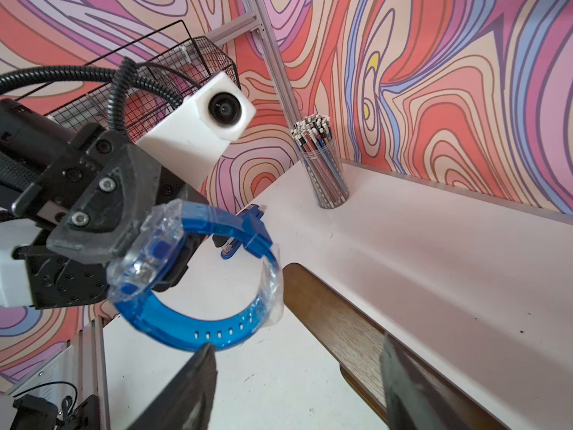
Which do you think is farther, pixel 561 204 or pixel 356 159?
pixel 356 159

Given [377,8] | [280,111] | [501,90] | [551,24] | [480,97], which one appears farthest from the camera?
[280,111]

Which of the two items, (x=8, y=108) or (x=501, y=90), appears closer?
(x=8, y=108)

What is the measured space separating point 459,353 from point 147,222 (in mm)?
385

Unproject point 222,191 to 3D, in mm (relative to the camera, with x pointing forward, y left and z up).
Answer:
(765, 189, 64)

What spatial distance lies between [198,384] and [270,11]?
0.80 metres

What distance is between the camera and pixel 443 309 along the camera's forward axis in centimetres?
35.5

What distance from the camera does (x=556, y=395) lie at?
25.6 cm

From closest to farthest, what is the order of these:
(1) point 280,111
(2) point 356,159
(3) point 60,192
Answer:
1. (3) point 60,192
2. (2) point 356,159
3. (1) point 280,111

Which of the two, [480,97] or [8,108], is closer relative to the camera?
[8,108]

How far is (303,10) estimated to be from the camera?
1.885 feet

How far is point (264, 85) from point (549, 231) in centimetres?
70.0

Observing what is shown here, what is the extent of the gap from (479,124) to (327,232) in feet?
1.10

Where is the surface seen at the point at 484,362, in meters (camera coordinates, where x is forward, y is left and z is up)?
(0.299, -0.245, -0.170)

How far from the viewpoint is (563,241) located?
351 mm

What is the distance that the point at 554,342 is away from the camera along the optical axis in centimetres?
28.4

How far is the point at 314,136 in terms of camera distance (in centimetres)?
49.0

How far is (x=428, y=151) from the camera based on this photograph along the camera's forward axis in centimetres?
52.8

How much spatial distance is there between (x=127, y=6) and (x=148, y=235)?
62.2cm

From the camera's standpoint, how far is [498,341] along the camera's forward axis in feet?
1.00

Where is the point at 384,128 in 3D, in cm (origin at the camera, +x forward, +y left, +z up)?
(58.3, -23.4, 19.2)

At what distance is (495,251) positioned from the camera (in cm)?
38.3

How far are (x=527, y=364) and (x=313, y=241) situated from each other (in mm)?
366
